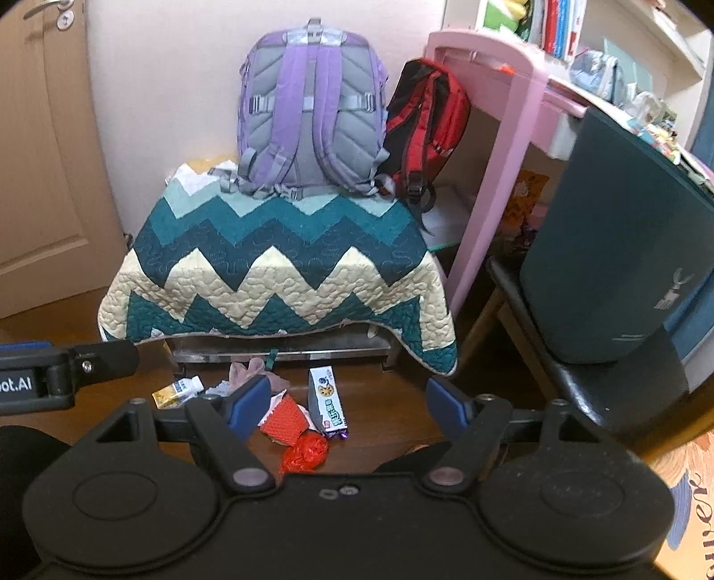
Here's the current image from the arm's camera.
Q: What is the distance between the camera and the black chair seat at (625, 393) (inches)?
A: 13.5 inches
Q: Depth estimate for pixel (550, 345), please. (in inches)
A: 14.8 inches
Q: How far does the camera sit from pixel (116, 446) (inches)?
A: 2.2 inches
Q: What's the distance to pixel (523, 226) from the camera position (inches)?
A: 31.2 inches
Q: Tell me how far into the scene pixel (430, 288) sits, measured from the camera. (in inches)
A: 23.4 inches
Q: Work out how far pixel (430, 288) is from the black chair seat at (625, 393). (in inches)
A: 15.2 inches
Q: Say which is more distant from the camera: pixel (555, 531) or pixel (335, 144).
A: Pixel (335, 144)
